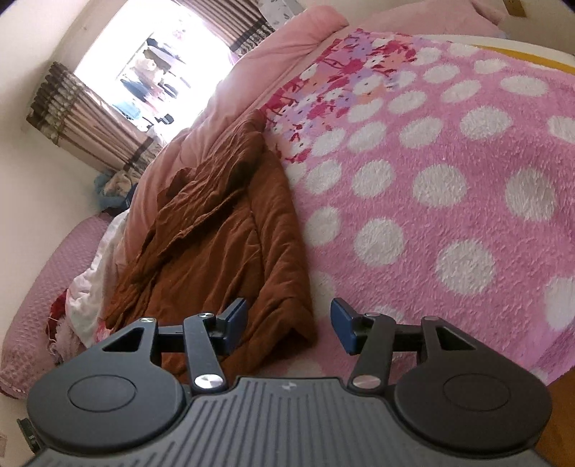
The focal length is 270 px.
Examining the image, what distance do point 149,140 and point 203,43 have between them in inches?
50.46

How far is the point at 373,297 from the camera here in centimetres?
14.0

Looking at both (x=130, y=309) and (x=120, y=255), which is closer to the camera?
(x=130, y=309)

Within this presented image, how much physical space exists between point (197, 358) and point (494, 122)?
19.4cm

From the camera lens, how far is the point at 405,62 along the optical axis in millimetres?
252

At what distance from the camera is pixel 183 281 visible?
29.2 centimetres

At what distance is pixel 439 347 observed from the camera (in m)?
0.066

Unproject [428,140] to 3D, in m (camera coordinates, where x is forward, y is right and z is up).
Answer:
(0.163, 0.099, 0.073)

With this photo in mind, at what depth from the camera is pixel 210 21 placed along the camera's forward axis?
68.74 inches

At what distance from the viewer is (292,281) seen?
0.541ft

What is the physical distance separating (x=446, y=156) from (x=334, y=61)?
0.378 metres

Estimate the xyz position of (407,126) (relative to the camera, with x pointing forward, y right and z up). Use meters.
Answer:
(0.189, 0.096, 0.096)

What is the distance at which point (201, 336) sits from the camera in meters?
0.080

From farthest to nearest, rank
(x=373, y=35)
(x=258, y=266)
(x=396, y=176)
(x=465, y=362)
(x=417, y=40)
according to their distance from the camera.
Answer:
(x=373, y=35) > (x=417, y=40) > (x=258, y=266) > (x=396, y=176) > (x=465, y=362)

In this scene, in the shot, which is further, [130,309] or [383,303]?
[130,309]

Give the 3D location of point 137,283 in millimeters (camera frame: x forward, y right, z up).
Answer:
(457, -295, -78)

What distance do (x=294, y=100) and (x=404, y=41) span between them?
23.5 centimetres

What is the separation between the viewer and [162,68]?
2.354 m

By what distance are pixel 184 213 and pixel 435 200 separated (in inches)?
14.74

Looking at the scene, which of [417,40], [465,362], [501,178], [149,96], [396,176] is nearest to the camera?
[465,362]

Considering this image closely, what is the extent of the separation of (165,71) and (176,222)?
307.2 centimetres

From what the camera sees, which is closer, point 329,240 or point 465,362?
point 465,362

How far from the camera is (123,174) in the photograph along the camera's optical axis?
226.4 cm
